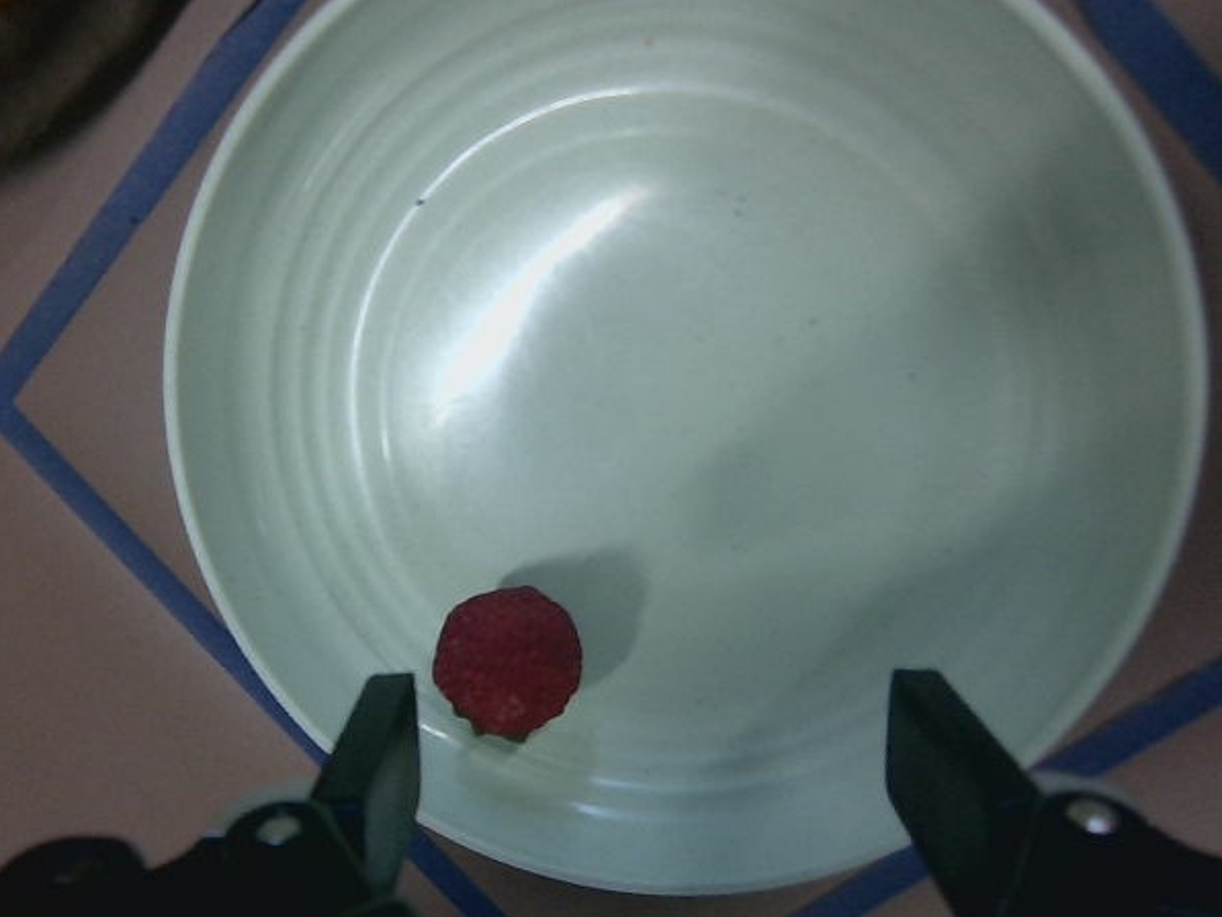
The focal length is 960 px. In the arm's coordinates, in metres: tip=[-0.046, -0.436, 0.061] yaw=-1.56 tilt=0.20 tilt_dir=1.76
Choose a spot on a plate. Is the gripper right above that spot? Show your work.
Plate: at (760, 328)
Going straight down, the gripper lands at: (688, 605)
Error right in the picture ~ 0.015 m
Error up in the picture ~ 0.060 m
Picture right, in the arm's axes = (cos(yaw), sin(yaw)) = (cos(-1.56), sin(-1.56)) = (0.011, -1.000)
Picture up, in the arm's axes = (-sin(yaw), cos(yaw)) = (1.000, 0.011)
Move = error right * picture right + error up * picture up = 0.015 * (0.011, -1.000) + 0.060 * (1.000, 0.011) = (0.060, -0.014) m
New position = tip + move = (-0.046, -0.436) + (0.060, -0.014) = (0.014, -0.450) m
Distance to move = sqrt(0.060**2 + (-0.014)**2) = 0.062 m
Lined up (within 0.02 m)? 0.062 >= 0.02, so no
